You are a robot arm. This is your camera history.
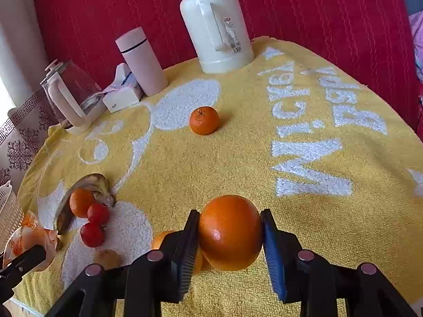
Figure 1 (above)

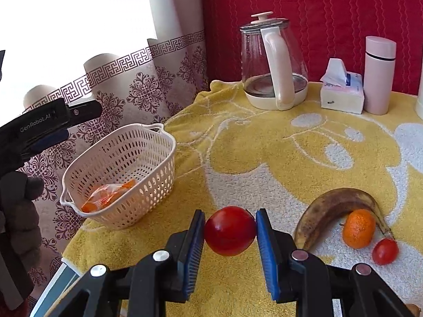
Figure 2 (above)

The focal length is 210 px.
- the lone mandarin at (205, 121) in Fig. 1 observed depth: 266 mm
